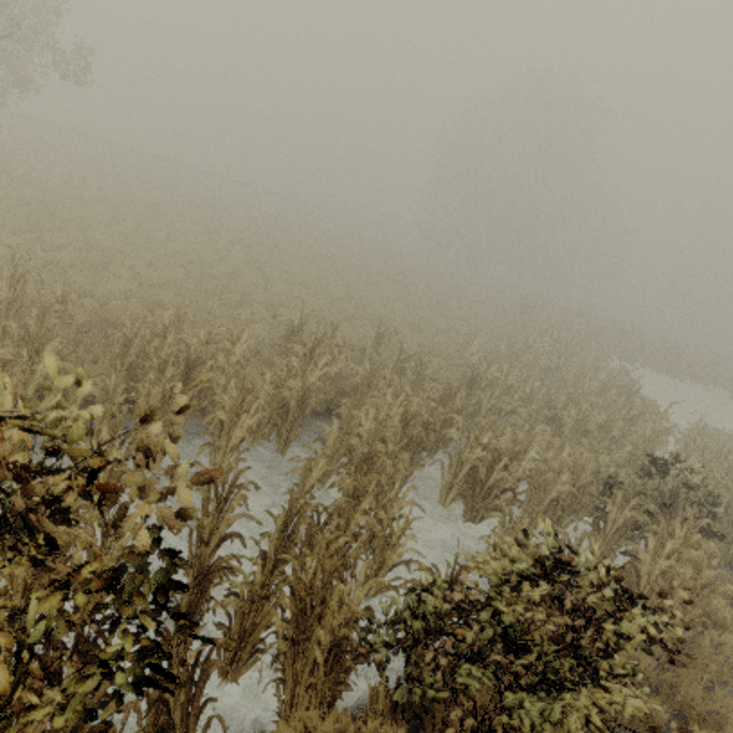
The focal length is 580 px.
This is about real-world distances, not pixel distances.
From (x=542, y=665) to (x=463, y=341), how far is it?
47.4 feet

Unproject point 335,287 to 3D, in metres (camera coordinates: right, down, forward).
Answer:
(-1.34, -3.33, 23.18)

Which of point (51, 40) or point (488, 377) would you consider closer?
point (488, 377)

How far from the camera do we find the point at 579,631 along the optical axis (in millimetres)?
5146

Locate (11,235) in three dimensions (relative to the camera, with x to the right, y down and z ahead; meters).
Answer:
(-9.52, -3.53, 14.08)

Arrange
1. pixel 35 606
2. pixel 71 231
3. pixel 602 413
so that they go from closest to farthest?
1. pixel 35 606
2. pixel 602 413
3. pixel 71 231

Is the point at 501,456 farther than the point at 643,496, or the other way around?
the point at 643,496

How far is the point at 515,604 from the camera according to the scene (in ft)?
16.9

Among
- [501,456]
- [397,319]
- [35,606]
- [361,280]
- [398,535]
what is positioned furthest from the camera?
[361,280]

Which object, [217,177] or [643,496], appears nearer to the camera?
[643,496]

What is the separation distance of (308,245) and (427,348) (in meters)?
14.1

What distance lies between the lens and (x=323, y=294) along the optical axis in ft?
77.8

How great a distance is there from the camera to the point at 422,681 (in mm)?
5900

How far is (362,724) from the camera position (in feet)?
18.9

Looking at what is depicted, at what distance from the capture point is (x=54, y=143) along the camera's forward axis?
3424 cm

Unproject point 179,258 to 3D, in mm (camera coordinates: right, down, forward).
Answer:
(-6521, -3791, 18984)

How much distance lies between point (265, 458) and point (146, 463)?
24.7 ft

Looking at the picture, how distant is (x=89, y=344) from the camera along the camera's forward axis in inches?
418

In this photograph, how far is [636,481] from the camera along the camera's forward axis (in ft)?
39.4
